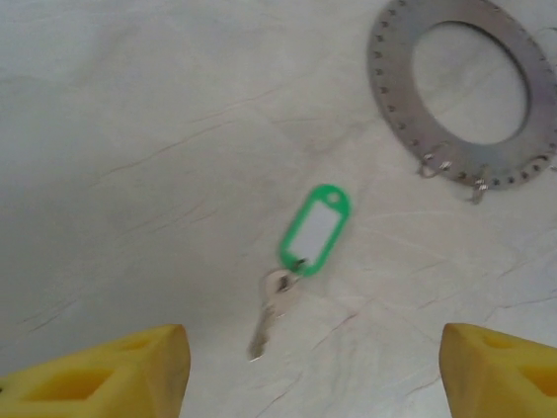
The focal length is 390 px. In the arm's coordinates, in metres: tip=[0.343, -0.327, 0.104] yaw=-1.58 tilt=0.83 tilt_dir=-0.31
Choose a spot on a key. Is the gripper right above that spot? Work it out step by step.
Key: pixel (314, 230)
Spot straight below the gripper: (253, 339)
Error right in the image: about 0.028 m
Error up in the image: about 0.049 m
Image right, in the arm's axes = (cos(yaw), sin(yaw)) = (cos(-1.58), sin(-1.58)) = (-0.009, -1.000)
Image up, in the arm's axes = (-sin(yaw), cos(yaw)) = (1.000, -0.009)
Move = error right * image right + error up * image up = 0.028 * (-0.009, -1.000) + 0.049 * (1.000, -0.009) = (0.049, -0.028) m
New position = tip + move = (0.343, -0.327) + (0.049, -0.028) = (0.392, -0.355) m
Length of the move = sqrt(0.049^2 + (-0.028)^2) = 0.056 m
Lined up (within 0.02 m)? 0.056 >= 0.02, so no
